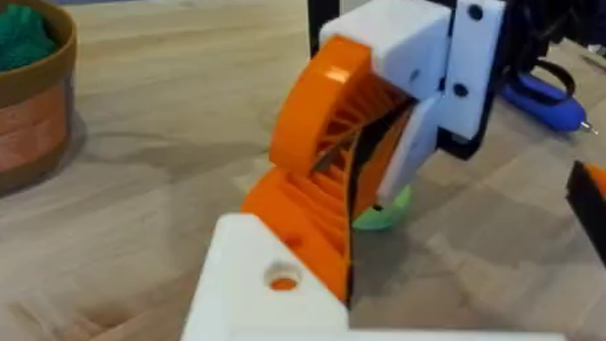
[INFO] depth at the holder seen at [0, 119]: 31.0cm
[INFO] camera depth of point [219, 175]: 41.2cm
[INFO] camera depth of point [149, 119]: 45.2cm
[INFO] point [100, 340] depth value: 28.9cm
